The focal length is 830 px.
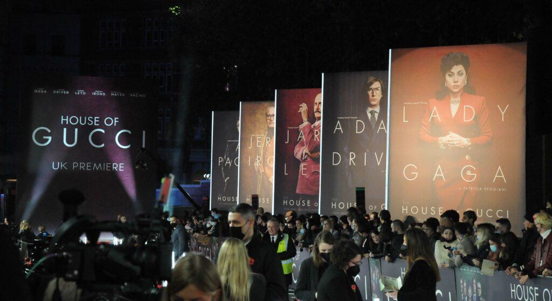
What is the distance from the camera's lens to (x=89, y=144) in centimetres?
2638

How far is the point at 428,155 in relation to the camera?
19203 millimetres

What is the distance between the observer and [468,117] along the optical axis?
60.8 feet

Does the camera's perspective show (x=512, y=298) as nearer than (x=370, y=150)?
Yes

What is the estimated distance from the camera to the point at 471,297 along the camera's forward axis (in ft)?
38.5

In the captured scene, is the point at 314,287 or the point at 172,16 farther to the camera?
the point at 172,16

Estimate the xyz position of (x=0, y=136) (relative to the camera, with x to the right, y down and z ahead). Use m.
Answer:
(-23.51, -1.17, 70.62)

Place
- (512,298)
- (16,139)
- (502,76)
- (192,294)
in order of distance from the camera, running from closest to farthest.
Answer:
(192,294)
(512,298)
(502,76)
(16,139)

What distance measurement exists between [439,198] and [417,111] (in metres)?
2.10

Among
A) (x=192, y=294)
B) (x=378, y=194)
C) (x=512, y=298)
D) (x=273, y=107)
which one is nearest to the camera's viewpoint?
(x=192, y=294)

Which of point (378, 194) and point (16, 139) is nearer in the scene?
point (378, 194)

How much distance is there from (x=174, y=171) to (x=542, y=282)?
66249 millimetres

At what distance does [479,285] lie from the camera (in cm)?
1163

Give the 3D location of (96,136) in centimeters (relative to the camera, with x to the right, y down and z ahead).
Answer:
(-573, -46, 2645)

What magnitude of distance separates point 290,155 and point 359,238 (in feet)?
37.5

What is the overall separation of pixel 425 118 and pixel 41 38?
62682mm

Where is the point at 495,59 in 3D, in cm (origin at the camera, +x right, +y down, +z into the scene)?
(485, -202, 1828)

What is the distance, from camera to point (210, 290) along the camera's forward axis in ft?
12.3

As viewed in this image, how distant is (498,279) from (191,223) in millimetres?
17622

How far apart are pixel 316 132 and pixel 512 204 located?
881 cm

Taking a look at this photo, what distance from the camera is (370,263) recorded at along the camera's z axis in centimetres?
1428

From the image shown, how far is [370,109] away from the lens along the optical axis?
73.6 feet

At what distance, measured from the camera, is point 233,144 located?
31.5 meters
